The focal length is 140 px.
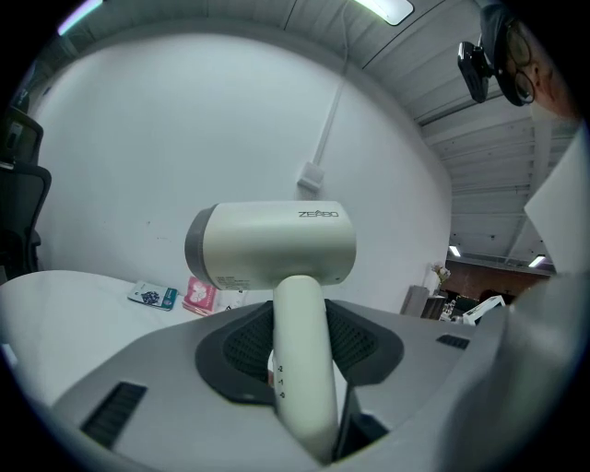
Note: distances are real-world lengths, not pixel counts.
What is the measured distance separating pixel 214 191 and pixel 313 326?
0.49m

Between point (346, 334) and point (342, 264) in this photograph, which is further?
point (342, 264)

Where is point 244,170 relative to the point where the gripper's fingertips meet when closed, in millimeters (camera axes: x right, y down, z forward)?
(-187, -280, 340)

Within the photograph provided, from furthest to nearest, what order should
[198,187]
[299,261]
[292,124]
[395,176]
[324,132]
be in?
[395,176]
[324,132]
[292,124]
[198,187]
[299,261]

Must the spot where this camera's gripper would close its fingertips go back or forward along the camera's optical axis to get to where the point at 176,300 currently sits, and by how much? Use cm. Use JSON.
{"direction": "forward", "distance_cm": 24.2}

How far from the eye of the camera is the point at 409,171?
2.640 feet

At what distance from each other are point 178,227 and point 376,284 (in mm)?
965

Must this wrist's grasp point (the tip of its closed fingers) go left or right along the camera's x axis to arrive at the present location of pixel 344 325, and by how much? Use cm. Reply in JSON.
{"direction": "right", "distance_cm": 2.0}

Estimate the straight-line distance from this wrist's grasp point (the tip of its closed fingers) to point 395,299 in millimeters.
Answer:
1062

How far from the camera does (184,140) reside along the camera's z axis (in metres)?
0.37

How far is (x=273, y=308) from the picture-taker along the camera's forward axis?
0.287 feet

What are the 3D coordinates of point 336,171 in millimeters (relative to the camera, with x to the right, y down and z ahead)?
(180, -277, 574)

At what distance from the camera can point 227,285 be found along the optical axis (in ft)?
0.32

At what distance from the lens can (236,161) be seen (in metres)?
0.44

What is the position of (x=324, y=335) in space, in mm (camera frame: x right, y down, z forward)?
(19, 63, 75)

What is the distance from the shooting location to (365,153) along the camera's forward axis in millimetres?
637

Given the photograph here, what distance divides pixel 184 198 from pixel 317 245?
0.50m

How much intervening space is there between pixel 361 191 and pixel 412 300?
90.0cm

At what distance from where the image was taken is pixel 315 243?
0.09 metres

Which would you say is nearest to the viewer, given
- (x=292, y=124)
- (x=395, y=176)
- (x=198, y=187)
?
(x=198, y=187)

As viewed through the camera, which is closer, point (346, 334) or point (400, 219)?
point (346, 334)

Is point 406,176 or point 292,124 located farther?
point 406,176

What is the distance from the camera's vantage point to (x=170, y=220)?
37.5cm

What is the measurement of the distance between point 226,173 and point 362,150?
668 millimetres

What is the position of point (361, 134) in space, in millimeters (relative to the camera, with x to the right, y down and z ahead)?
(366, -553, 627)

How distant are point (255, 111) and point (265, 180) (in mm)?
311

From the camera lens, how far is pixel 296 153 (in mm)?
508
